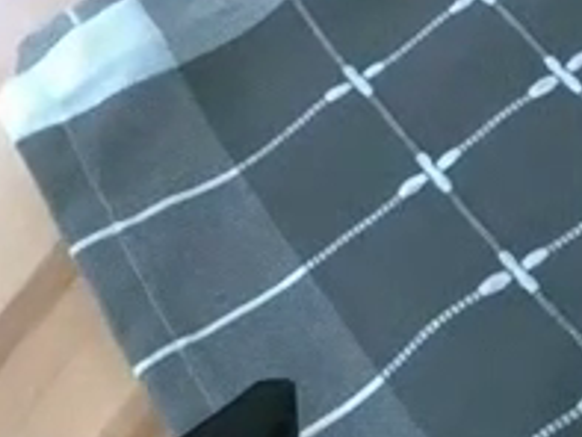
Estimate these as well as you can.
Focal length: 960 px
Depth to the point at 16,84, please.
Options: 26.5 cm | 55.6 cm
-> 26.5 cm
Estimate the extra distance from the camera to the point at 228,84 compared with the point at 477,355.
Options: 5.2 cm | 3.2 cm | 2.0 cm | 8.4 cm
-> 5.2 cm
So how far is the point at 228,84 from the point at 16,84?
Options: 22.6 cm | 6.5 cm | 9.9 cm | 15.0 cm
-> 6.5 cm
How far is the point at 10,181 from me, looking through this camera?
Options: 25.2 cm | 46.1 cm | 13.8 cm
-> 25.2 cm
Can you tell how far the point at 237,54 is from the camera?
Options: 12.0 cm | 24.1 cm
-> 24.1 cm
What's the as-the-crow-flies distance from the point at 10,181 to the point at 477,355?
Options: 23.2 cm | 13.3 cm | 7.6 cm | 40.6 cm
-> 13.3 cm
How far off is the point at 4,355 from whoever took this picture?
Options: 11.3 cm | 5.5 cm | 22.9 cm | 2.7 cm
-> 22.9 cm
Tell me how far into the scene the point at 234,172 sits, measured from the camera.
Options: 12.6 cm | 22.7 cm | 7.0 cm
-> 22.7 cm
